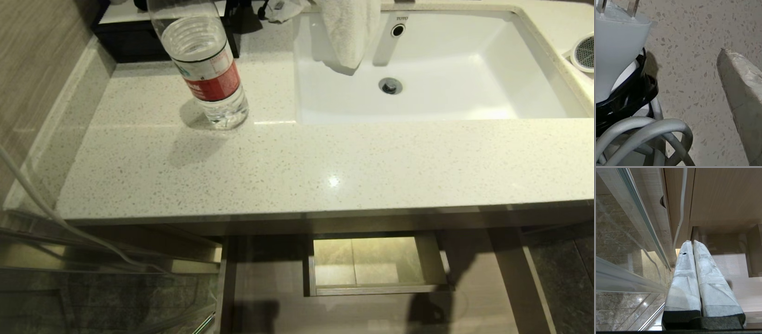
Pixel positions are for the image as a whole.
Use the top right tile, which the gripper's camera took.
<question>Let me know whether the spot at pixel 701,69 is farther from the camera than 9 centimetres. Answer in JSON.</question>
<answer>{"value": true}</answer>
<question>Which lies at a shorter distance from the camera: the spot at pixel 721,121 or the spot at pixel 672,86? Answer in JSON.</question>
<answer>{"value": "spot at pixel 672,86"}</answer>
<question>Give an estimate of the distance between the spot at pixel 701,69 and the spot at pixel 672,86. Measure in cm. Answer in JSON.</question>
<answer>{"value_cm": 3.2}</answer>
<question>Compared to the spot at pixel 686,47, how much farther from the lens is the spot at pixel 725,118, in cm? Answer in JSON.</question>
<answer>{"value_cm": 3.7}</answer>
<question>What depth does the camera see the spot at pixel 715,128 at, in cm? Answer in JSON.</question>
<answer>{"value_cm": 22.9}</answer>
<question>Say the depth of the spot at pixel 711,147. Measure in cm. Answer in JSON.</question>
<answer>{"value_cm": 22.7}</answer>
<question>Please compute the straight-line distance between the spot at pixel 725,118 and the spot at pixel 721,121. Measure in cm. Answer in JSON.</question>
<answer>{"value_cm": 0.5}</answer>
